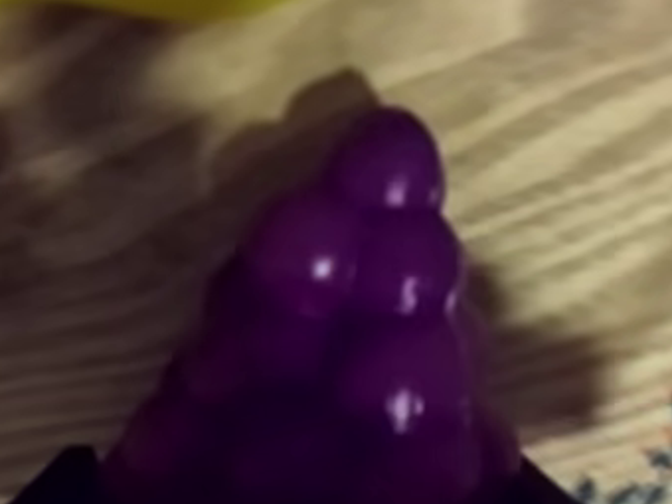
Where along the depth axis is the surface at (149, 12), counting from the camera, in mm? About 113mm
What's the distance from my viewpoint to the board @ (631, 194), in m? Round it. About 0.15m
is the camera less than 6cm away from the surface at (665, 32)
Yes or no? No
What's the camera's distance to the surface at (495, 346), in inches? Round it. About 6in
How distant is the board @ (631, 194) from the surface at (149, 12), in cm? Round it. About 10cm
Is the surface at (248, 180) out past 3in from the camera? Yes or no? Yes
